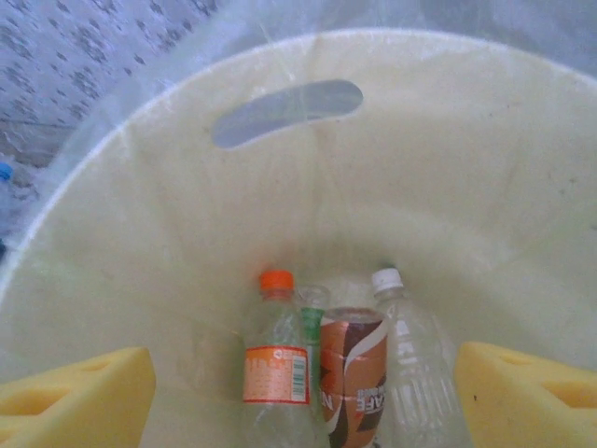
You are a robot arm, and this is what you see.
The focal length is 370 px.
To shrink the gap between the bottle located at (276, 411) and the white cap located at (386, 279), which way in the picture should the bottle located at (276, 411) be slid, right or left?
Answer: right
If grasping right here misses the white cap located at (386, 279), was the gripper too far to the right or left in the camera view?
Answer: left
